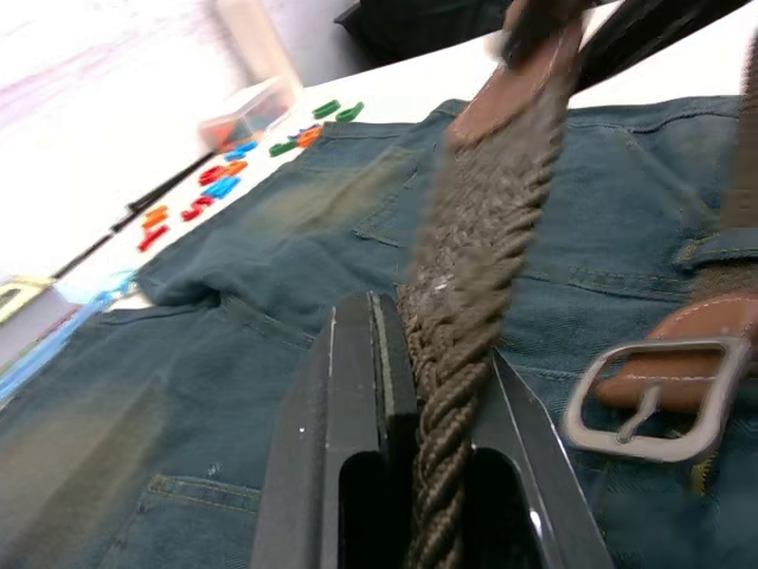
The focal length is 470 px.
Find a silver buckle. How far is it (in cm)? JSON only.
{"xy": [701, 441], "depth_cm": 11.5}
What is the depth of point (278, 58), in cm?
73.2
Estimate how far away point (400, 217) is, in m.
0.317
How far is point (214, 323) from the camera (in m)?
0.294
